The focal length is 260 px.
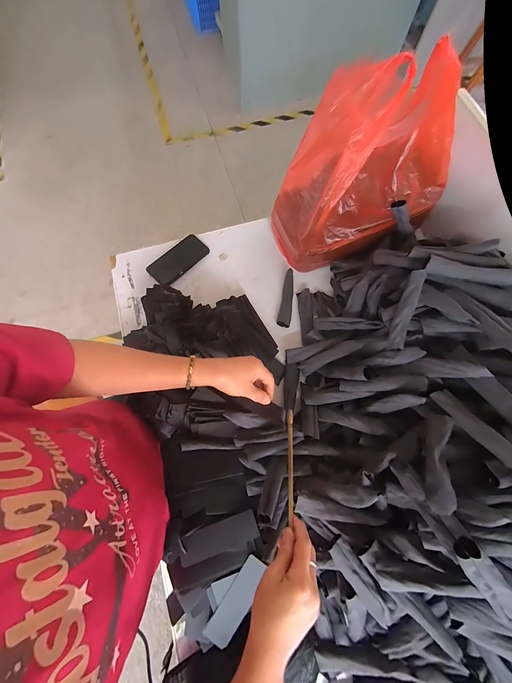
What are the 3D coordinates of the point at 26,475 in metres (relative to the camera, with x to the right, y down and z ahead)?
(-0.182, 0.106, 0.205)

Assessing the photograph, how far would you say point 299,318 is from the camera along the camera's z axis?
66.8cm

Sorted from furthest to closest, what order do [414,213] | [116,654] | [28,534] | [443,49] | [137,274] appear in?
1. [137,274]
2. [414,213]
3. [443,49]
4. [116,654]
5. [28,534]

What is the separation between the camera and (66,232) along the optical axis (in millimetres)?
1596

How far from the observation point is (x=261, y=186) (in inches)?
75.16

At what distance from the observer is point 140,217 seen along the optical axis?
5.908 ft

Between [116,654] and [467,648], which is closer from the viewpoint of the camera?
[116,654]

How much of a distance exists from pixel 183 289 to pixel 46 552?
1.897ft

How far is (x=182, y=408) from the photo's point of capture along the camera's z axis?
536mm

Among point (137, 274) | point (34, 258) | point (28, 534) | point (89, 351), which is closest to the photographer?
point (28, 534)

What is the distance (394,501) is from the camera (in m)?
0.416

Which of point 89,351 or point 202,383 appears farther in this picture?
point 202,383

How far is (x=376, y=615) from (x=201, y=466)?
367 millimetres

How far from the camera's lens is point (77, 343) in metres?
0.340

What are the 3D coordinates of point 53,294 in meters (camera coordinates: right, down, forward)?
(-1.185, -0.276, 1.509)

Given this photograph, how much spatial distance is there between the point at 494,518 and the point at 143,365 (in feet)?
1.616

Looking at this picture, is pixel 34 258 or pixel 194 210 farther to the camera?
pixel 194 210

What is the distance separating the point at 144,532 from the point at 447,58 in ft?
2.601

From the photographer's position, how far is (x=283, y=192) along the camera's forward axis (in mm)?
632

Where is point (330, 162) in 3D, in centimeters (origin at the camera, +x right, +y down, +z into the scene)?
(15.4, -37.0, 53.5)

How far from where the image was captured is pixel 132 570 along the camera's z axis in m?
0.271

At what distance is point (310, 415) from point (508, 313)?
0.384 metres

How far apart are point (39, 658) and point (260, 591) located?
0.778 feet
